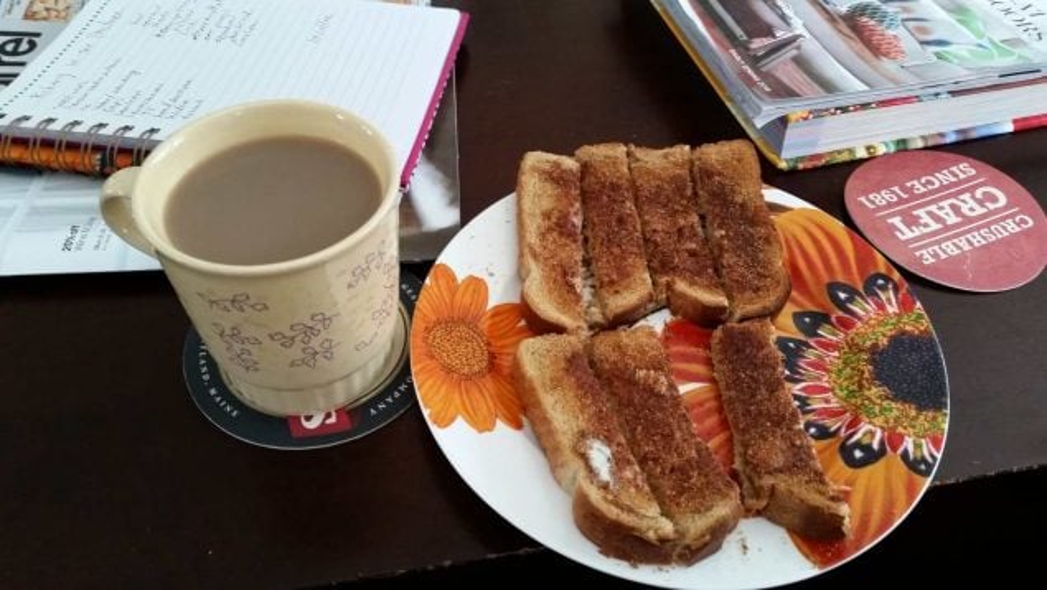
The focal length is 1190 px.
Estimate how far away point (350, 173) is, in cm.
46.9
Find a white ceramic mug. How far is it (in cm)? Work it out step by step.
Position in the image: (292, 299)
Edges: (187, 127), (358, 398)
Span in pixels = √((358 - 187)² + (398 - 127)²) = 320 px
Actual span ≈ 12.1 cm
Depth = focal length × actual span / span in pixels = 1190 × 12.1 / 320 = 45.0 cm
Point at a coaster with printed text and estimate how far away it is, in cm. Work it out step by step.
Position in the image: (310, 424)
Edges: (200, 411), (411, 379)
Span in pixels = √((411 - 200)² + (411 - 379)²) = 213 px
Actual span ≈ 8.9 cm
Depth = focal length × actual span / span in pixels = 1190 × 8.9 / 213 = 49.7 cm
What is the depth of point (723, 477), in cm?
47.2
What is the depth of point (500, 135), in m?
0.639
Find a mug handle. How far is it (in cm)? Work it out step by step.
Position in the image: (122, 208)
Edges: (114, 173), (136, 248)
Span in pixels = √((136 - 114)² + (248 - 173)²) = 78 px
Actual span ≈ 2.9 cm
Depth = focal length × actual span / span in pixels = 1190 × 2.9 / 78 = 44.2 cm
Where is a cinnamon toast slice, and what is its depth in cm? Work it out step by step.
Position in the image: (666, 442)
Edges: (614, 332), (716, 549)
Span in pixels = √((716 - 614)² + (549 - 332)²) = 240 px
Actual span ≈ 9.7 cm
Depth = focal length × actual span / span in pixels = 1190 × 9.7 / 240 = 48.1 cm
